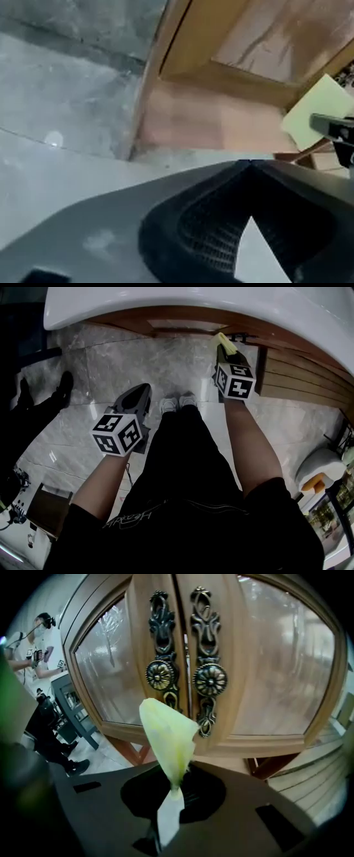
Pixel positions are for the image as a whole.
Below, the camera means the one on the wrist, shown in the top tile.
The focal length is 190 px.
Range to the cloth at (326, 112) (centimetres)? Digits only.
25.6

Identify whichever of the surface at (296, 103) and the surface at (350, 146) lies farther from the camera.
surface at (296, 103)

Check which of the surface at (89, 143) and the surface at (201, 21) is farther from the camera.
surface at (89, 143)

